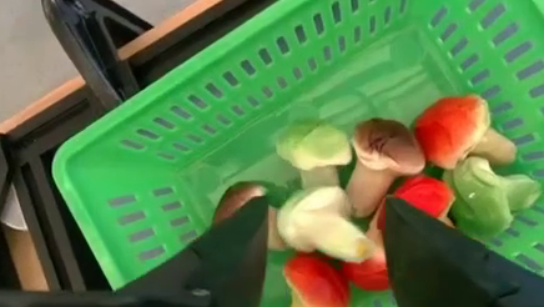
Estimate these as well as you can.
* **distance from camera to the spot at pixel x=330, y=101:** 17.4 cm.
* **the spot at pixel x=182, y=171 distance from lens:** 17.9 cm.
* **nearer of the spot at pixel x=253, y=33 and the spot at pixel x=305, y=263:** The spot at pixel x=253, y=33.
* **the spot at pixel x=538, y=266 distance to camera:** 11.8 cm.
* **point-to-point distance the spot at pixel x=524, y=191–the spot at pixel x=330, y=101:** 8.2 cm.
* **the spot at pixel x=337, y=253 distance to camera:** 13.8 cm.
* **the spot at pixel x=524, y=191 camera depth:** 14.3 cm.
